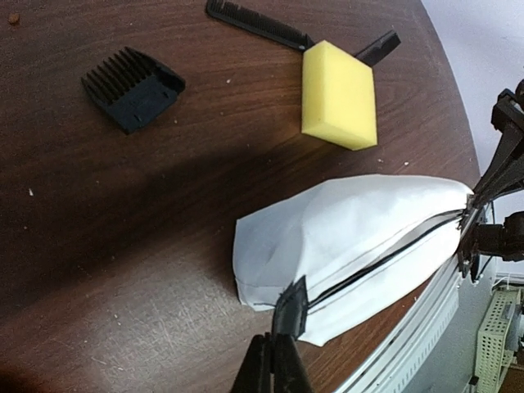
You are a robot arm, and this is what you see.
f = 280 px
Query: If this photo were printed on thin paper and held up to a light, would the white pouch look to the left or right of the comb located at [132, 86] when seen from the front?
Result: Right.
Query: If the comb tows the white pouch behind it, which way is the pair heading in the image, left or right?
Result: Left.
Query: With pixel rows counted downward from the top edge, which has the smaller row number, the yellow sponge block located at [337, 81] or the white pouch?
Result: The yellow sponge block.
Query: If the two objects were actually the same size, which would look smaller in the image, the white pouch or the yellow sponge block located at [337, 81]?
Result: The yellow sponge block.
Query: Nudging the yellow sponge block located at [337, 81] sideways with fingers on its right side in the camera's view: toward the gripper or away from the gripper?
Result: Toward the gripper.
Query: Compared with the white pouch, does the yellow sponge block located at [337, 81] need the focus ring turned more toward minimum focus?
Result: No.
